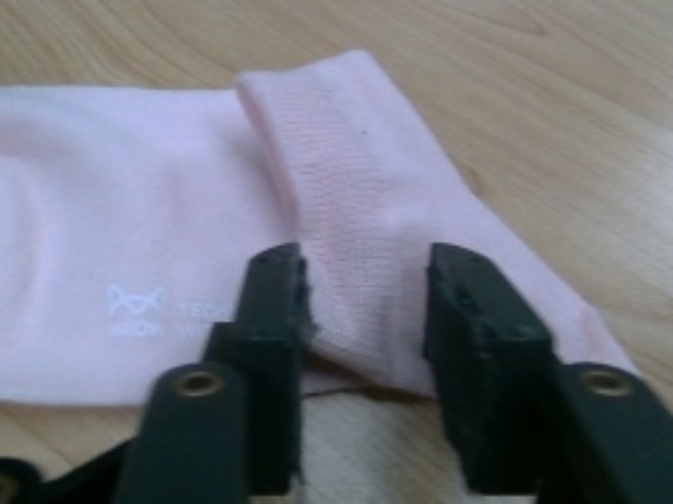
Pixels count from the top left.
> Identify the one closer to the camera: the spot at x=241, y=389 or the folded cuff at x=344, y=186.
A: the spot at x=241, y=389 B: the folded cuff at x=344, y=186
A
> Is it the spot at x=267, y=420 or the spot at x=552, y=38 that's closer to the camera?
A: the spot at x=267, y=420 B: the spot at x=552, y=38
A
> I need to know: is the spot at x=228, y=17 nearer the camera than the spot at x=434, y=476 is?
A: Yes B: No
B
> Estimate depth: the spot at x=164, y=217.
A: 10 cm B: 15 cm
A
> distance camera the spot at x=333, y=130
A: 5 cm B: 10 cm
B
